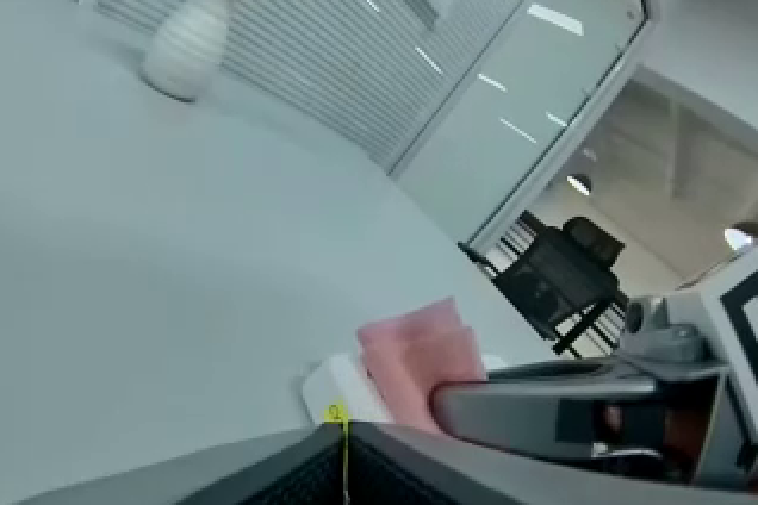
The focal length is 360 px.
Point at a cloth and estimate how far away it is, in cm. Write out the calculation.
Position in the image: (413, 351)
Endpoints: (377, 387), (481, 353)
Size in pixels = sqrt((481 - 377)^2 + (387 - 353)^2) = 109 px
Actual size ≈ 5.8 cm
Depth = focal length * actual size / size in pixels = 360 * 5.8 / 109 = 19.2 cm
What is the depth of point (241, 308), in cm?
21.3
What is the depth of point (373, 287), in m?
0.356
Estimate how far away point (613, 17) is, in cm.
157.2
